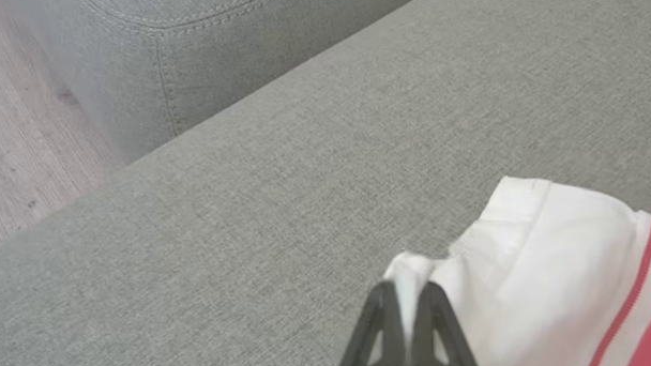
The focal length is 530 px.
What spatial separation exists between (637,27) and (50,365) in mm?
319

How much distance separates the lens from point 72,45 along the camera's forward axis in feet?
1.517

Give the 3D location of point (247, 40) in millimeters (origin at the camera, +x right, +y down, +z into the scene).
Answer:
(-54, -102, 409)

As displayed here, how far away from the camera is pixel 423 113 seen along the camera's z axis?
0.843 feet

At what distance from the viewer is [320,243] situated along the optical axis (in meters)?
0.219

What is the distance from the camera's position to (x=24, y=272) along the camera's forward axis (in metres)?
0.248

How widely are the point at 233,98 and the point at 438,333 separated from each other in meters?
0.355

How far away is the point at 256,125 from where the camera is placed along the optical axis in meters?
0.286

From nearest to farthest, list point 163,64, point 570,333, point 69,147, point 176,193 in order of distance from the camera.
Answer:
point 570,333 → point 176,193 → point 163,64 → point 69,147

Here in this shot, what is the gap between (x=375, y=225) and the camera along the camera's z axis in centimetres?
21.9

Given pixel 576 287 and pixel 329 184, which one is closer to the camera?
pixel 576 287

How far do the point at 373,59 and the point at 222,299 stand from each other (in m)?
0.161

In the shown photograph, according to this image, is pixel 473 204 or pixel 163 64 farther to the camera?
pixel 163 64

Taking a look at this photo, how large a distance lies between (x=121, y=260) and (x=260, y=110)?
4.27 inches

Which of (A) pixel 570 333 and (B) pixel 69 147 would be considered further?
(B) pixel 69 147

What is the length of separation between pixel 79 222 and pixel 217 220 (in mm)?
73

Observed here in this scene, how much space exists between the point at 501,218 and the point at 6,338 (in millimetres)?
201

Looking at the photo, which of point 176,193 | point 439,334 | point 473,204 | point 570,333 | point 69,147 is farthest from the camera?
point 69,147

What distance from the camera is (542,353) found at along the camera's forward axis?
0.140m

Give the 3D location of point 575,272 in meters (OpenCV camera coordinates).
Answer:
(0.075, 0.026, 0.148)

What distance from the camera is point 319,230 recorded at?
0.223 metres

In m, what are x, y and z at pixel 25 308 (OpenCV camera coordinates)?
(-0.124, 0.053, 0.231)

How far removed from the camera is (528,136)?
0.235 metres
